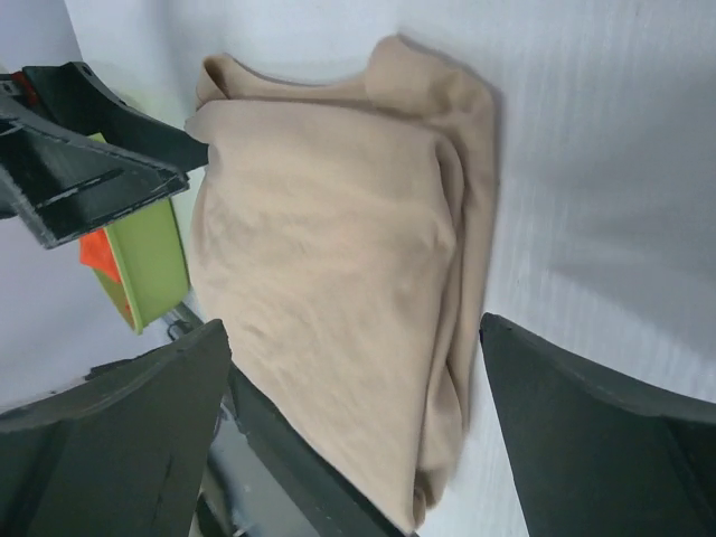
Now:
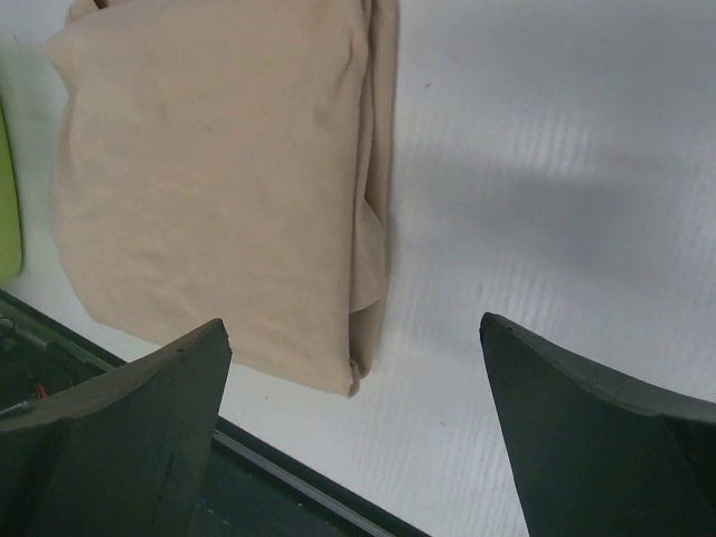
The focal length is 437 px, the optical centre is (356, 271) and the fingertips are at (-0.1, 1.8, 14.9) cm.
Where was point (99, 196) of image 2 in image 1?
[220, 268]
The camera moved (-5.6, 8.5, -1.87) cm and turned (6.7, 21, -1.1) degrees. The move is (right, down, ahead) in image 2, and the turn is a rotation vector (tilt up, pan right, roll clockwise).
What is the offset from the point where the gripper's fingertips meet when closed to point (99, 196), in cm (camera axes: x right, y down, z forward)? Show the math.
Match in image 1: (220, 268)
Lens distortion: small
Without the rotation = (220, 268) rotated by (-6.7, -21, 1.1) degrees = (9, 320)
Shift in y = 320 - 196 = 124 px
Pixels from centre = 320 - 271 = 49 px
Depth = (focal length × move down - pixels from centre × move ahead) / shift = (437 × 8.5 - 49 × (-1.87)) / 124 = (3714.5 - (-91.63)) / 124 = 3806.13 / 124 = 30.7 cm
Right of the camera ≈ -18.3 cm
Down from the camera ≈ -5.3 cm
Offset = (right, down, depth) - fingertips = (-18.3, -5.3, 30.7) - (-0.1, 1.8, 14.9) = (-18.2, -7.1, 15.8) cm
Is that point where the fingertips would close? no
